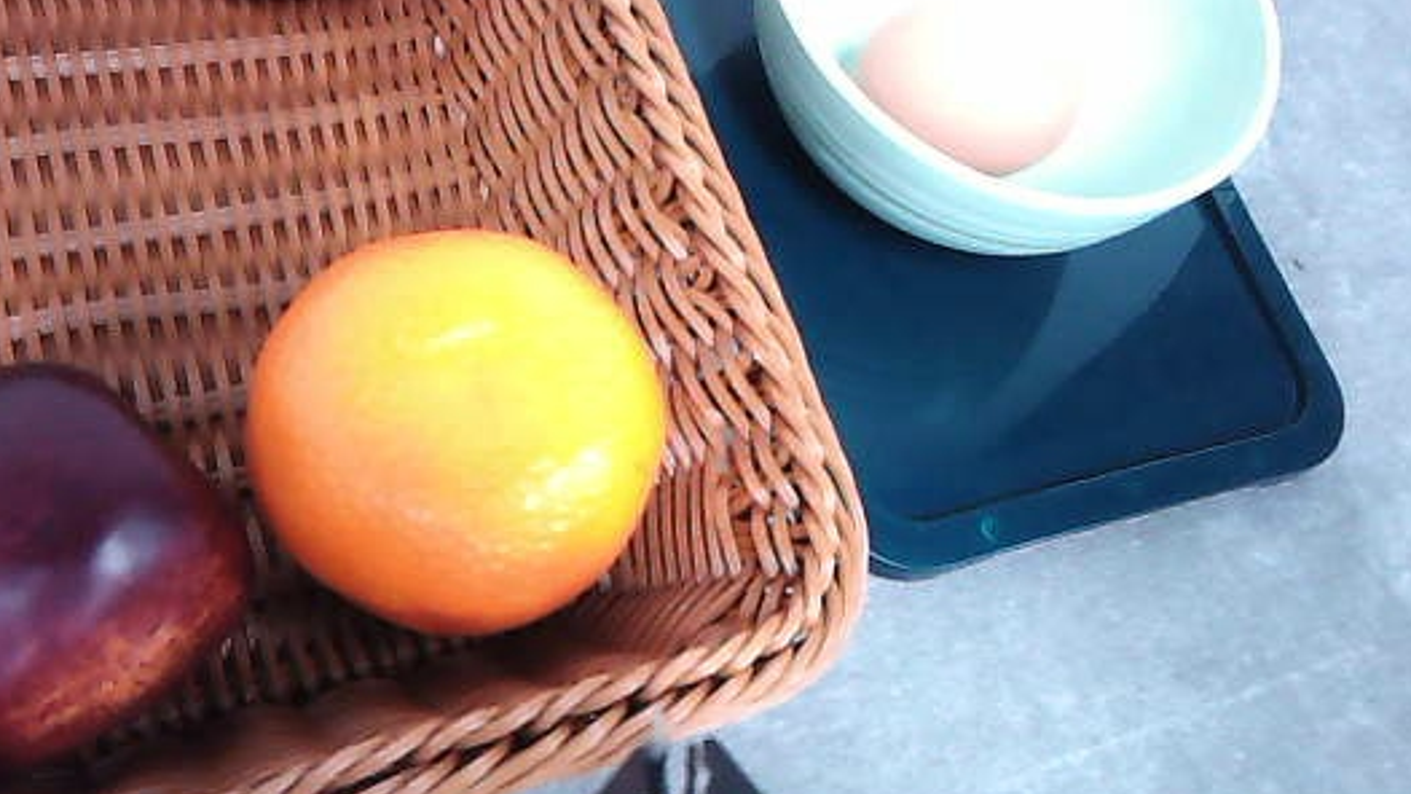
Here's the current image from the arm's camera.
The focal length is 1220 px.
Question: If the lens is focused on the dark red apple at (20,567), should I tell the photographer to turn the focus farther or nearer to sharpen the egg at (972,71)?
Answer: farther

Question: With one ping from a sonar on the camera, would it pick up the echo off the dark red apple before the one off the egg at (972,71)?
Answer: yes

Question: If a marble started at the dark red apple and rolled straight toward the left edge of the photo, would it cross the photo's centre line?
Answer: no

Question: Keeping the large orange at (460,409) visible while masking the dark red apple, from which side of the image should a card slide in: left or right?
Answer: left

Question: Placing a thin print of this photo face up on a lightbox and looking down, which side would the large orange at (460,409) appear on: right or left?
Answer: left

Question: Trimming the image upward from its lower edge, which of the egg at (972,71) or the dark red apple is the last to be trimmed off?
Answer: the egg

